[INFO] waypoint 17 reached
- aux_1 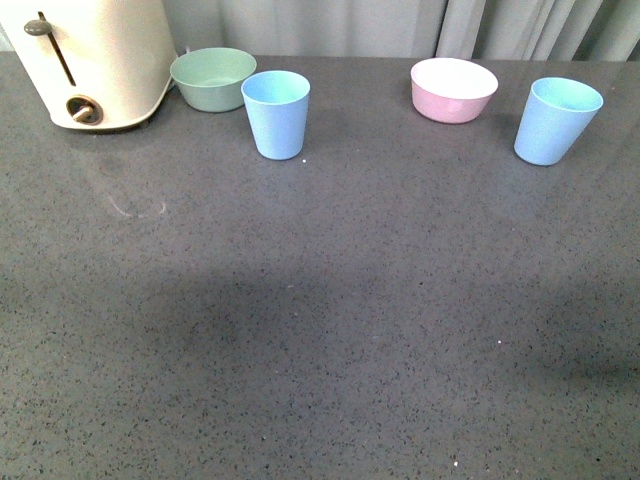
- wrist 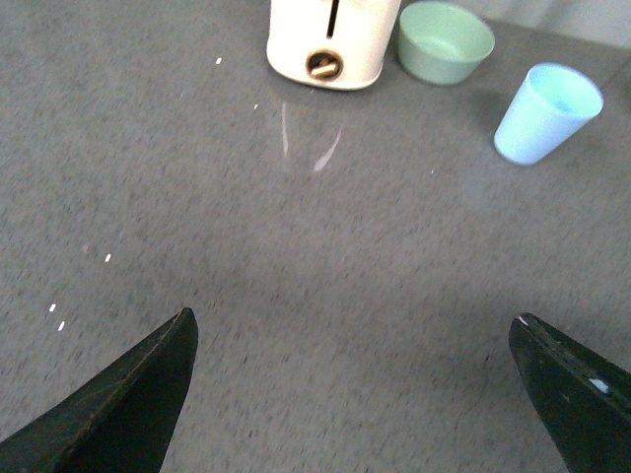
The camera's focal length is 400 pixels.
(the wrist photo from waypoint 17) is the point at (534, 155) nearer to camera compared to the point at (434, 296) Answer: No.
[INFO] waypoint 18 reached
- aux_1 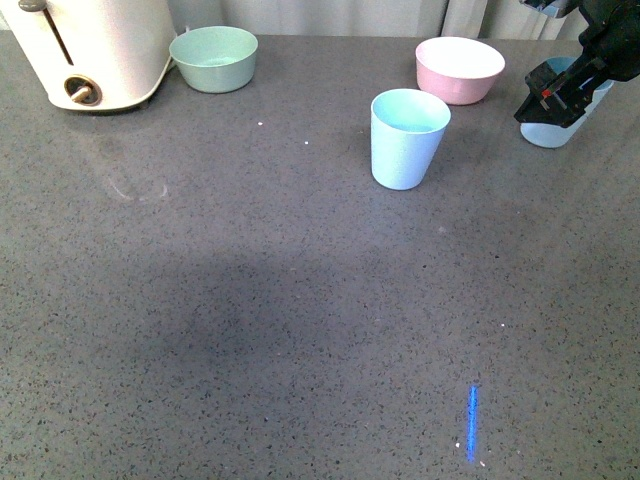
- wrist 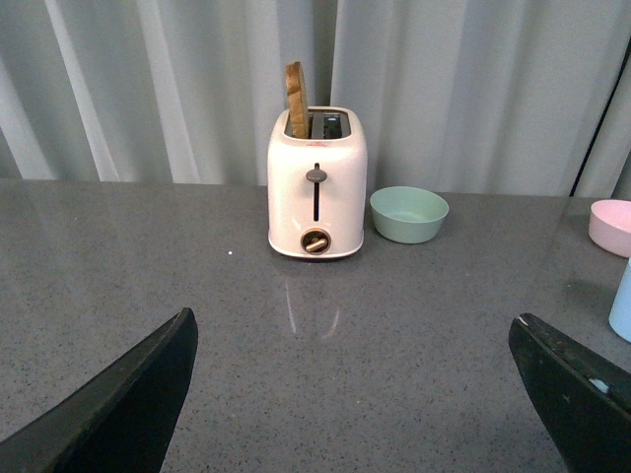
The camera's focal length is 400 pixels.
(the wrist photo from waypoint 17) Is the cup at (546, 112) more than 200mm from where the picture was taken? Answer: Yes.
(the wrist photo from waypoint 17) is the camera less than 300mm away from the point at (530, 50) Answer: No.
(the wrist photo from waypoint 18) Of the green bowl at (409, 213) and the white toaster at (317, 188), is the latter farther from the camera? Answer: No.
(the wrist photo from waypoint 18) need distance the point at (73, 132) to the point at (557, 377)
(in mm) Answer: 861mm.
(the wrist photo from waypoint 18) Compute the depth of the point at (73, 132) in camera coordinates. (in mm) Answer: 736mm.
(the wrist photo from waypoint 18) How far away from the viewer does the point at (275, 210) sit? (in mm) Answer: 507mm.
